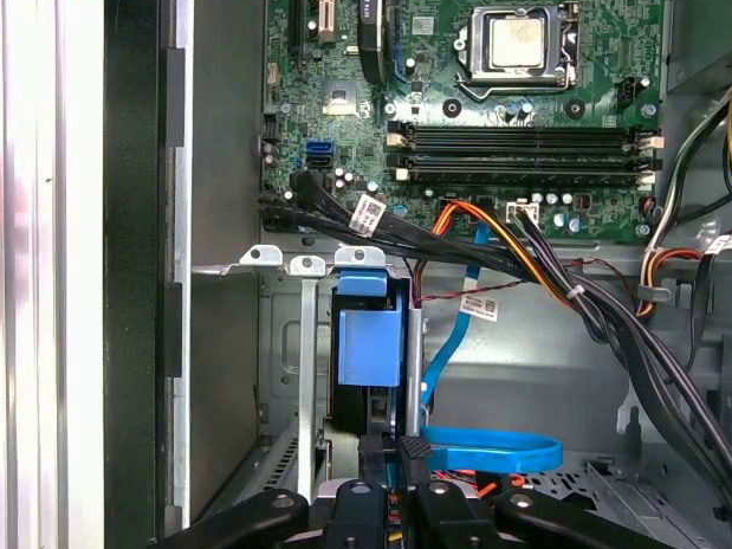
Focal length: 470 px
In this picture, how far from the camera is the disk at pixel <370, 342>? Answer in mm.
The camera's distance to the disk at pixel <370, 342> comes out to 162 mm.
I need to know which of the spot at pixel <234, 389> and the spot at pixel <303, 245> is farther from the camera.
Measured from the camera, the farther of the spot at pixel <234, 389> and the spot at pixel <303, 245> is the spot at pixel <303, 245>.
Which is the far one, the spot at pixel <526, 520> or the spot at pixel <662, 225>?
Between the spot at pixel <662, 225> and the spot at pixel <526, 520>, the one that lies farther from the camera is the spot at pixel <662, 225>.
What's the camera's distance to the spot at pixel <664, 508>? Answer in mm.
Relative to the camera, the spot at pixel <664, 508> sits at a depth of 261 mm.
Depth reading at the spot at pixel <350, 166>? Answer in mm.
The spot at pixel <350, 166> appears at a camera distance of 300 mm.
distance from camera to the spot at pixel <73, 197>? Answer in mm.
The depth at the spot at pixel <73, 197> is 336 mm.
